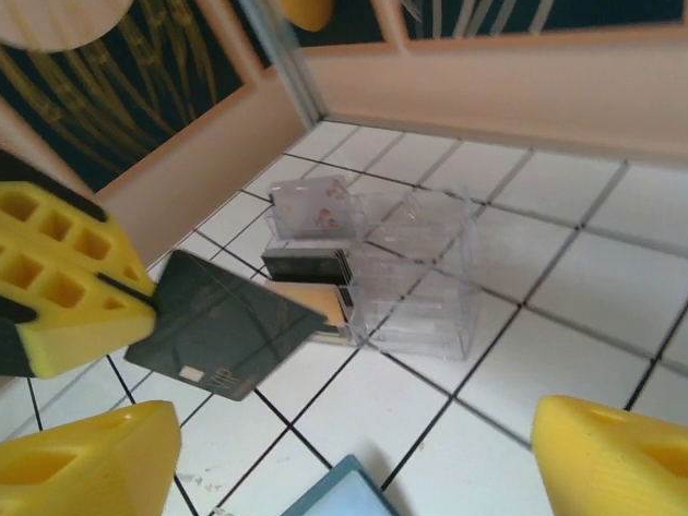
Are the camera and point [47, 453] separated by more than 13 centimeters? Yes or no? No.
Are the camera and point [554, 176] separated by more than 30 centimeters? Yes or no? Yes.
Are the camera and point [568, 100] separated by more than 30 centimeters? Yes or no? Yes.
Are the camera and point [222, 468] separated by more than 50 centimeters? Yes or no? No.
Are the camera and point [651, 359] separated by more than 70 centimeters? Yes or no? No.
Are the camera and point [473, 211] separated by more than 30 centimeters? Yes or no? Yes.
